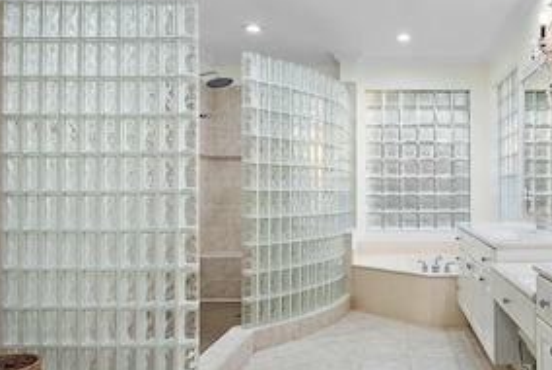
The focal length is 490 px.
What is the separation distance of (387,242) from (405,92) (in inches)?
61.5

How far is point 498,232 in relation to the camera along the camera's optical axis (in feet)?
10.1

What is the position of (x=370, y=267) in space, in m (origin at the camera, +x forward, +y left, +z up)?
(4.27, -0.87, -0.74)

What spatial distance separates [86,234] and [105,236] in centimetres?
10

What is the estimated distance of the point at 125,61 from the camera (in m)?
2.77

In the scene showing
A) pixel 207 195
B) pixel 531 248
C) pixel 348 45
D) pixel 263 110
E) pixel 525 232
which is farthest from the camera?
pixel 207 195

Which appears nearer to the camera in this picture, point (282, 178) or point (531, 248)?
point (531, 248)

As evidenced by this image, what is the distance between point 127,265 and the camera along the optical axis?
108 inches

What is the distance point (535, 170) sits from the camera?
10.6ft

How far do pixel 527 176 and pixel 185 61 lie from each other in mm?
2459

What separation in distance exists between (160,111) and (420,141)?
9.77ft

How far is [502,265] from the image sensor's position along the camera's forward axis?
2.38 metres

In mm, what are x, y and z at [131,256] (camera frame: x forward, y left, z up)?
(2748, 685, -368)

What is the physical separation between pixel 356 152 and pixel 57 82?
9.38 ft

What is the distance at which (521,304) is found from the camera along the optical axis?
1.92 metres

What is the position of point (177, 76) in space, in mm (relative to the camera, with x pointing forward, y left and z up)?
(2688, 447, 543)

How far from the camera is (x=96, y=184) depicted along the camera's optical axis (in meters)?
2.79

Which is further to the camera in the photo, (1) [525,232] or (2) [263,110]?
(2) [263,110]

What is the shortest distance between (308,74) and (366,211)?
1.67m

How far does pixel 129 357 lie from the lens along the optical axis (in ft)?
8.94

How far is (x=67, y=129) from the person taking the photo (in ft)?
9.31

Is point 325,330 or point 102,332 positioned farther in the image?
point 325,330

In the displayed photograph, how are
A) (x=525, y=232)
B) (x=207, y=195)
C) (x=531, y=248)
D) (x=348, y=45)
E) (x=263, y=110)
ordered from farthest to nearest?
1. (x=207, y=195)
2. (x=348, y=45)
3. (x=263, y=110)
4. (x=525, y=232)
5. (x=531, y=248)
